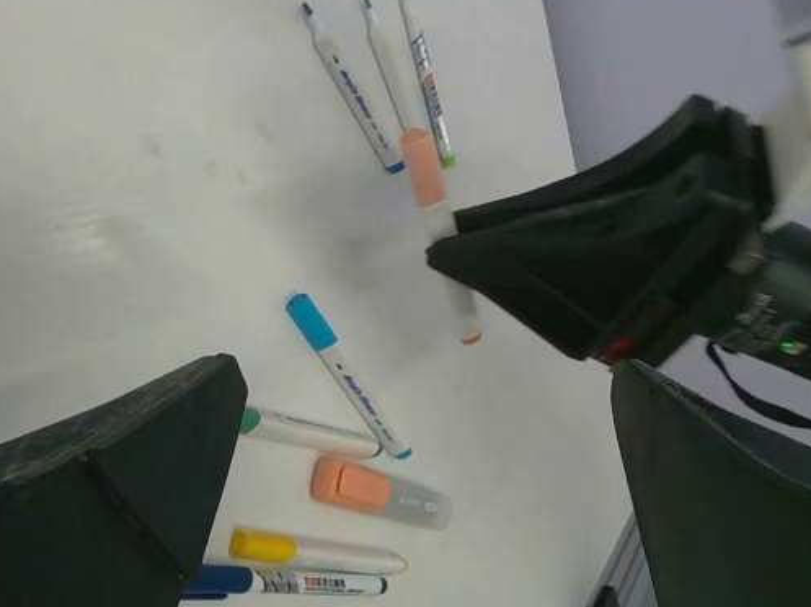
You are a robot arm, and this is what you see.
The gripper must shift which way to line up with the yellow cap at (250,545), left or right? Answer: That's left.
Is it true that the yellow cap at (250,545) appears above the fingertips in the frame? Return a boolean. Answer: False.
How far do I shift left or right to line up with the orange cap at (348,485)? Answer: Maybe 4.5 cm left.
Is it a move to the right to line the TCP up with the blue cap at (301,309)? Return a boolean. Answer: False
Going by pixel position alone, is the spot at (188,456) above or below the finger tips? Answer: The spot at (188,456) appears below the finger tips in the frame.
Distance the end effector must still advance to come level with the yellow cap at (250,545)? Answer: 0.9 cm from the fingertips.
